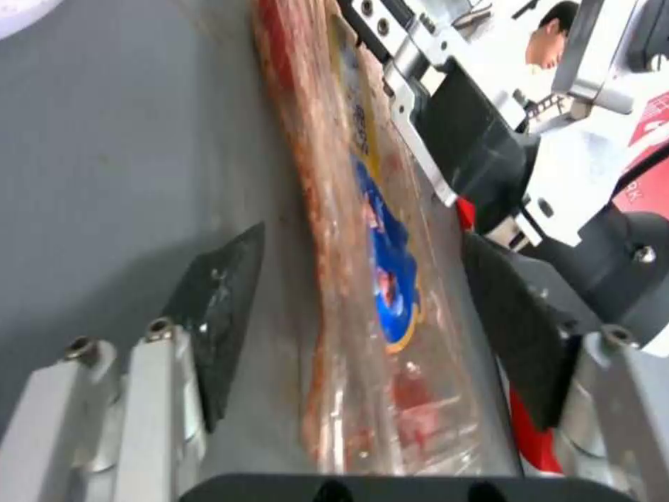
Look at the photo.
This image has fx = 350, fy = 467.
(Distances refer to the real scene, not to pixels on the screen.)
Work out how far the spot at pixel 241,147 is from the spot at pixel 17,219. Roughly is fine.
Answer:
They're about 0.08m apart.
The spot at pixel 95,314: more than 0.13m from the lens or not? Yes or no?
Answer:
no
What's the camera depth reading for the spot at pixel 17,219? Roughly is fine.
Answer:
I'd estimate 0.08m.
I wonder if the spot at pixel 142,47 is further away from the camera than the spot at pixel 556,395. Yes or no?
Answer:
yes
how far the spot at pixel 194,151 from the spot at pixel 428,139
Roughly is fine.
Answer:
About 0.09m, straight-line.
Which is farther from the spot the photo was taken from, the spot at pixel 194,151 or the spot at pixel 241,147?
Answer:
The spot at pixel 241,147 is more distant.
Find the distance between the spot at pixel 428,139 and the camera. Roughly is fine.
Answer:
0.14m.
